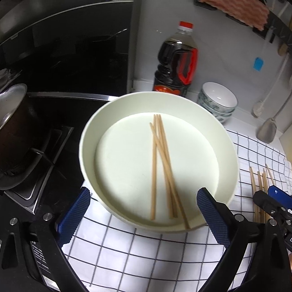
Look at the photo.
[request] Estimate the camera's range to the dark sauce bottle at x=175, y=65.
[reply] 281 mm.
[request] Compute the depth of the white round dish at x=90, y=143 in camera coordinates.
[reply] 239 mm.
[request] Between the dark sauce bottle at x=175, y=65 and the surface at x=136, y=101, what's the distance?
[reply] 129 mm.
